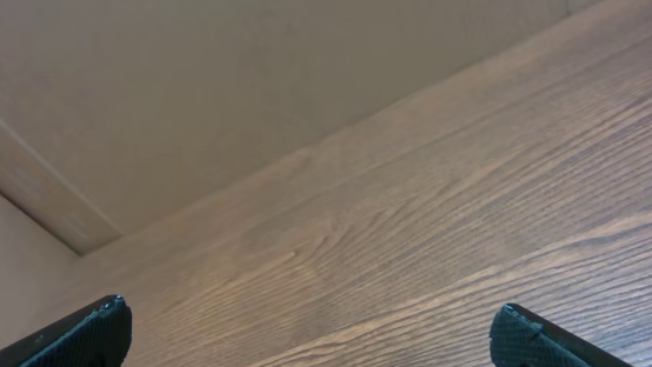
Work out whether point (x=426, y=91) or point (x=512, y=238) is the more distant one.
Seen from the camera, of point (x=426, y=91) and point (x=512, y=238) the further one is point (x=426, y=91).
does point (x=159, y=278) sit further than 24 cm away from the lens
yes
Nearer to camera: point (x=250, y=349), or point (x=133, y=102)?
Of point (x=250, y=349) and point (x=133, y=102), nearest the camera position is point (x=250, y=349).
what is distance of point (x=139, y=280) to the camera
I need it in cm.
Looking through the camera, point (x=139, y=280) is about 52.4 cm away.
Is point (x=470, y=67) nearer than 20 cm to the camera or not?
no
